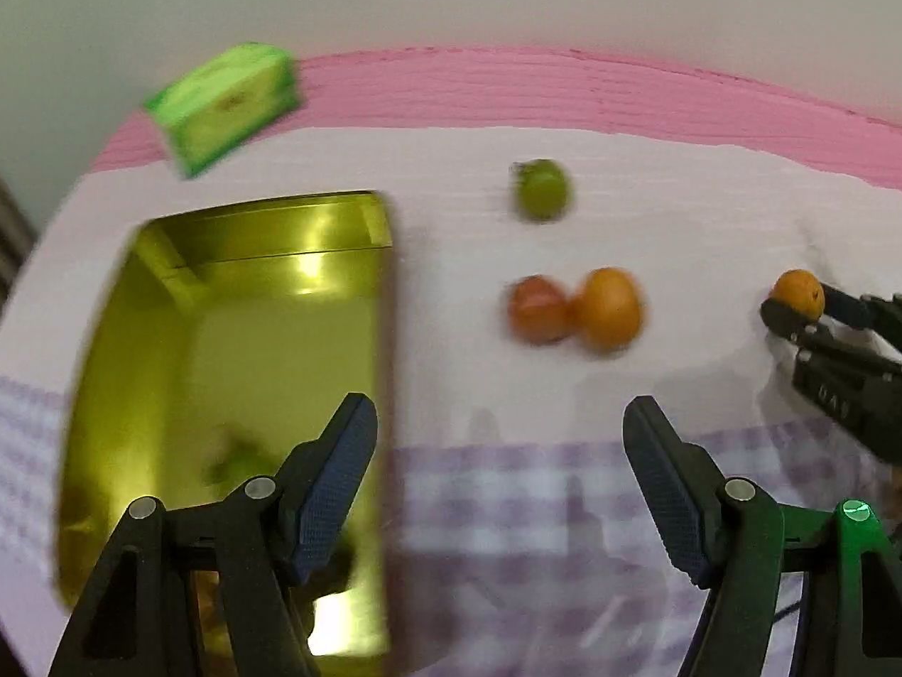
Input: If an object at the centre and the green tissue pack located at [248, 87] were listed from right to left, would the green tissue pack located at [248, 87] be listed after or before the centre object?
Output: After
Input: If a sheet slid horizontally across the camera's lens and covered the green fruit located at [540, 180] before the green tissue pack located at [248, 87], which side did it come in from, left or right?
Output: Right
